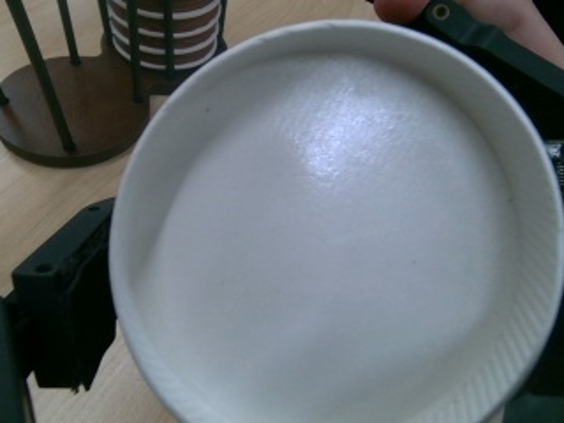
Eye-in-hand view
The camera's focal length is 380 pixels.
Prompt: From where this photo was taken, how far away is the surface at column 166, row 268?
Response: 7.7 centimetres

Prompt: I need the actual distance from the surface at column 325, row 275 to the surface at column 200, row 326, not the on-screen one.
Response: 2.7 centimetres

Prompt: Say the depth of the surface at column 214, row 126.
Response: 7.9 centimetres

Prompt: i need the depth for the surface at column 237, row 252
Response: 7.9 centimetres

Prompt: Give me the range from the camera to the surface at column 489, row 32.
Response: 11.8 centimetres

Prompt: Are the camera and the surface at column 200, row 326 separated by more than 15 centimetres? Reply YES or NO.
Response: NO

